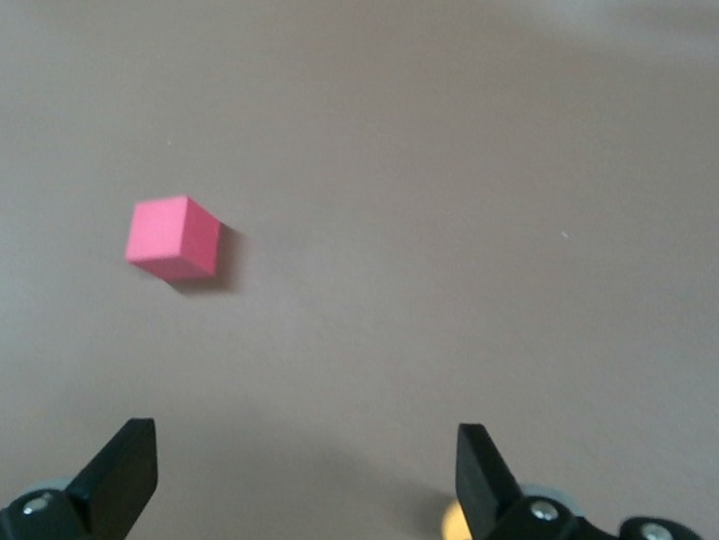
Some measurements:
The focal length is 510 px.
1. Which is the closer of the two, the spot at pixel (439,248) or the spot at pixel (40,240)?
the spot at pixel (439,248)
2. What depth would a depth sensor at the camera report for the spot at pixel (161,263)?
about 46 cm
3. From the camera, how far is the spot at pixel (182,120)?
about 58 cm
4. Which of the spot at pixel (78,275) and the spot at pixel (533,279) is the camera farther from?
the spot at pixel (78,275)
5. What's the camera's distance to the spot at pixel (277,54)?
about 57 cm
